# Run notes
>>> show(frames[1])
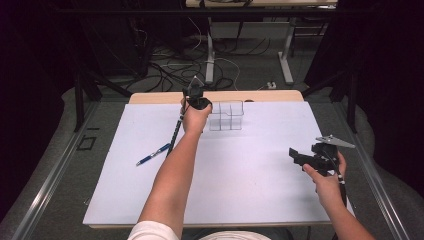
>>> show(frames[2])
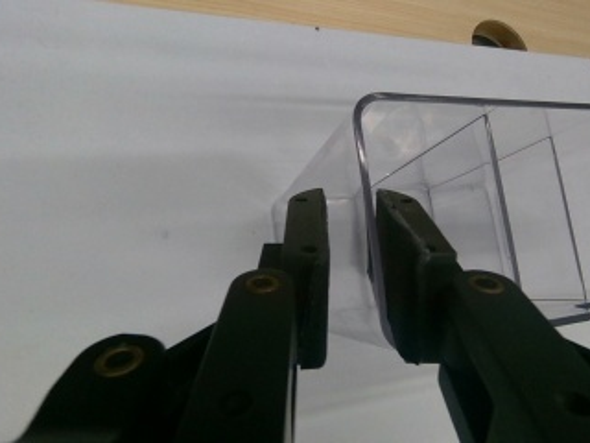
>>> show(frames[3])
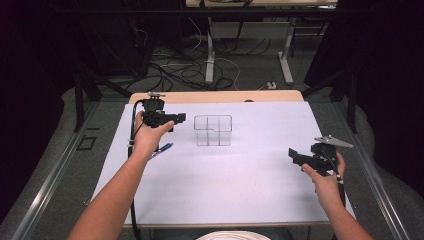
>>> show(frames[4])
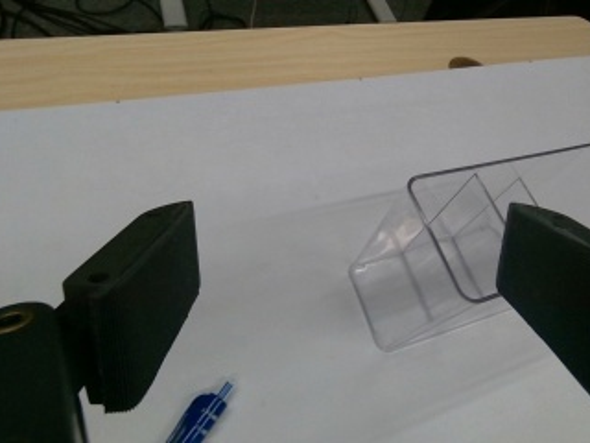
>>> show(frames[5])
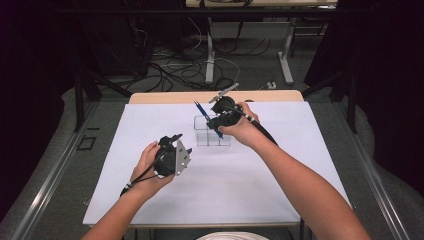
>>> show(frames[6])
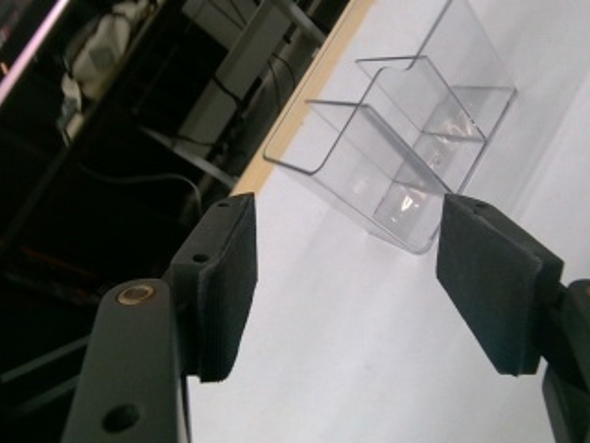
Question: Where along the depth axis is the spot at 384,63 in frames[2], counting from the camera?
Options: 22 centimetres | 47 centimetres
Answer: 22 centimetres

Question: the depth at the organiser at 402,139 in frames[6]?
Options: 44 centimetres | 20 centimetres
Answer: 20 centimetres

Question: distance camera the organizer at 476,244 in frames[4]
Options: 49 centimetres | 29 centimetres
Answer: 29 centimetres

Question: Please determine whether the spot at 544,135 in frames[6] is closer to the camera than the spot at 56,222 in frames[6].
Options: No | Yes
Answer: Yes

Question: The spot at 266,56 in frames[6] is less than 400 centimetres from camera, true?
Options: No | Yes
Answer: Yes

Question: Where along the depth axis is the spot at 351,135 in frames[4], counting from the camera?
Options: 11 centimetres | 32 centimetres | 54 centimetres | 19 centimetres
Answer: 32 centimetres

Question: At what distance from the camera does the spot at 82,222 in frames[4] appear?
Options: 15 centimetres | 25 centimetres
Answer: 25 centimetres

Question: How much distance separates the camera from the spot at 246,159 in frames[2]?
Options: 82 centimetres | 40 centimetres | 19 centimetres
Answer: 19 centimetres

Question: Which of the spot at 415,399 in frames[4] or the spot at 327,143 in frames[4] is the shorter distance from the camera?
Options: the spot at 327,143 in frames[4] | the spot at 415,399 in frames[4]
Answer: the spot at 415,399 in frames[4]

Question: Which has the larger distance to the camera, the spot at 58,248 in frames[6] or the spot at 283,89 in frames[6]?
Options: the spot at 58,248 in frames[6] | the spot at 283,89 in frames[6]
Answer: the spot at 283,89 in frames[6]

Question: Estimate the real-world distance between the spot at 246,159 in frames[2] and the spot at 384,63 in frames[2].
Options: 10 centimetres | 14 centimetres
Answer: 10 centimetres

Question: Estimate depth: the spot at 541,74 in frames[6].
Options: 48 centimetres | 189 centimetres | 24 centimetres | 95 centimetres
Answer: 24 centimetres

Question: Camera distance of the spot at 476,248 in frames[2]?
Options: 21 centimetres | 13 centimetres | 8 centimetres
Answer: 21 centimetres

